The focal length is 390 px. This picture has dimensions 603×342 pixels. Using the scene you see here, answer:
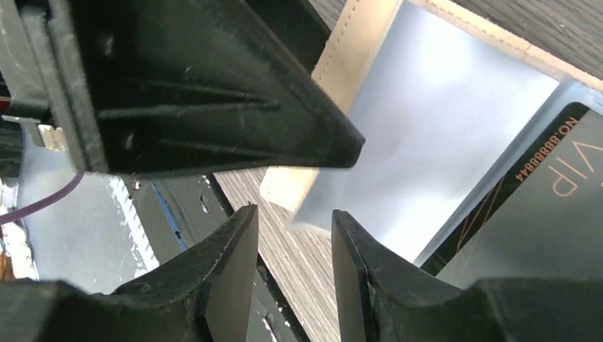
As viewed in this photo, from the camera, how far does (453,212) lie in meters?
0.149

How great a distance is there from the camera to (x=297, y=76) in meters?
0.106

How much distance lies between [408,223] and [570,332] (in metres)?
0.127

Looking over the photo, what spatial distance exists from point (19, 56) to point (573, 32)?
163mm

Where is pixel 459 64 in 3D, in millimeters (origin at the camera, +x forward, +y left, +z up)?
(127, -52, 35)

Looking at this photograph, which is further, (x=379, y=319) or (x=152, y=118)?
(x=152, y=118)

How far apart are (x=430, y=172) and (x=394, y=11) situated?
2.30 inches

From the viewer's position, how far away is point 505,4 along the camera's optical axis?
0.458 feet

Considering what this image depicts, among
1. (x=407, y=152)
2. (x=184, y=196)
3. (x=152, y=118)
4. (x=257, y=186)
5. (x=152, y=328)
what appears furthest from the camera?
(x=184, y=196)

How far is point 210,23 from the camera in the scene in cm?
9.4

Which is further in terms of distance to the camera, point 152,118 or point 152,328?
point 152,118

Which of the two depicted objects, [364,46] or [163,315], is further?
[364,46]

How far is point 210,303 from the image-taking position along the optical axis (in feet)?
0.241

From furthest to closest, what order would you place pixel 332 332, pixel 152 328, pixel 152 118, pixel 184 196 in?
pixel 184 196 > pixel 332 332 > pixel 152 118 > pixel 152 328

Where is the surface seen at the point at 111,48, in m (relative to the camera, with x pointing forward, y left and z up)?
(0.097, 0.048, 0.031)

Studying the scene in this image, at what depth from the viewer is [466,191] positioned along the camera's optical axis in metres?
0.144

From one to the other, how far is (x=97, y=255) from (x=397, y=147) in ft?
1.288

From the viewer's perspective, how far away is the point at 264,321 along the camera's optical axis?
241 mm

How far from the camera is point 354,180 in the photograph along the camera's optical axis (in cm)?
15.6

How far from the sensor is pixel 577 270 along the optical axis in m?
0.121

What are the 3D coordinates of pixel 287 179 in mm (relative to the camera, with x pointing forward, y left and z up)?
(165, 6, -3)

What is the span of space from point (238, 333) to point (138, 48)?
0.265ft

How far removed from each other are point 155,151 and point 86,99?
28 millimetres
